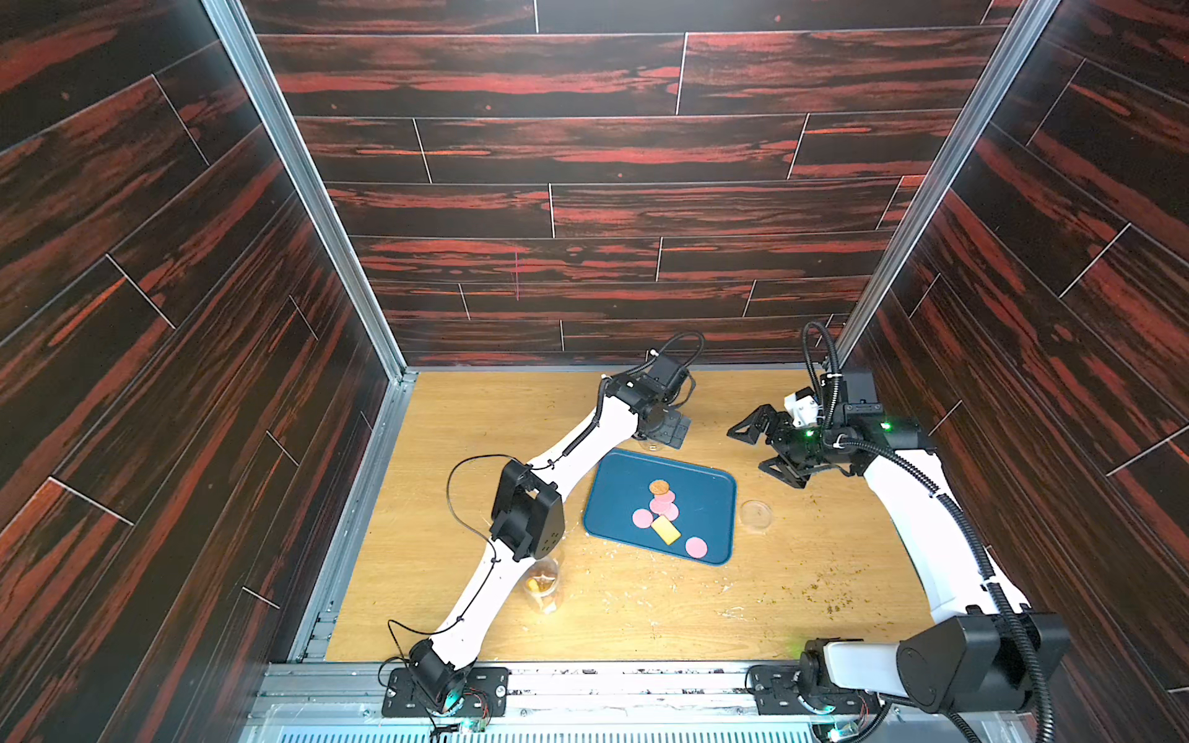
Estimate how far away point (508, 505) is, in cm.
62.2
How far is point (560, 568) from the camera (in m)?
0.891
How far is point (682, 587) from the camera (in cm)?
86.7
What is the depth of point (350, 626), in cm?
82.0
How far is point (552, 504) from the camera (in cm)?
57.5
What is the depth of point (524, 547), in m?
0.618
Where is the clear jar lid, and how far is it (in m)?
(757, 516), 0.956 m
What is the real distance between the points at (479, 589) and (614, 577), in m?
0.316
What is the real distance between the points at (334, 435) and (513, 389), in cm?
42.1
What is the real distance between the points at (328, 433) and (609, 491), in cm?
60.2
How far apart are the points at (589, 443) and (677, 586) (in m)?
0.404
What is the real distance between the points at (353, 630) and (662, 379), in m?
0.713
